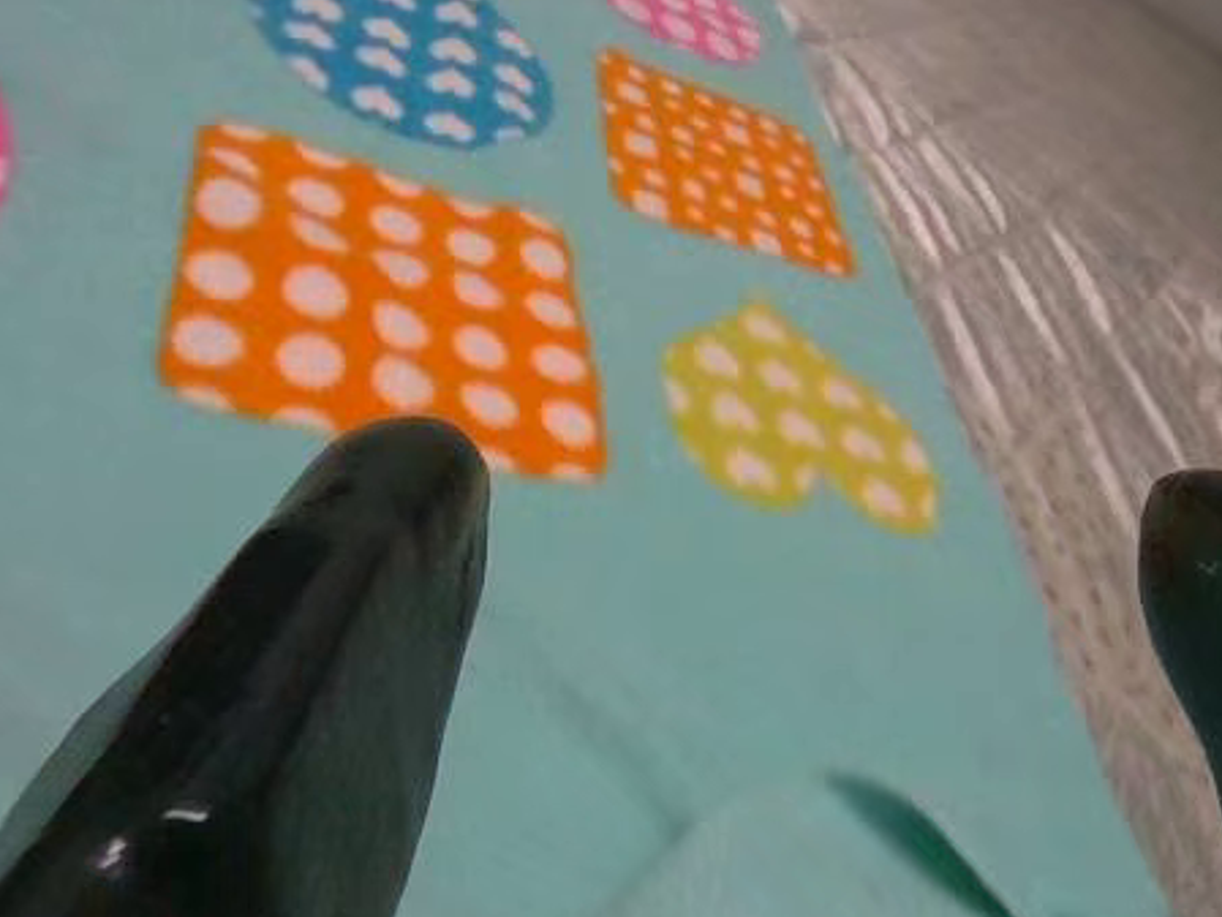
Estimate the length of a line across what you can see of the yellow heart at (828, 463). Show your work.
Real size ≈ 12.0 cm
Edge pixels: (677, 342), (915, 533)
Size in the image = sqrt((915 - 677)^2 + (533 - 342)^2) = 305 px
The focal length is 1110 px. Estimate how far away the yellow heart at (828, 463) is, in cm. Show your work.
Distance from the camera = focal length * real size / size in the image = 1110 * 12.0 / 305 = 43.7 cm
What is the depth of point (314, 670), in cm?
6.6
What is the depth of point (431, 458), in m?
0.09
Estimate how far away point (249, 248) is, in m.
0.34
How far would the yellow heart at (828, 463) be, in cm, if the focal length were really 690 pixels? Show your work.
Distance from the camera = focal length * real size / size in the image = 690 * 12.0 / 305 = 27.1 cm
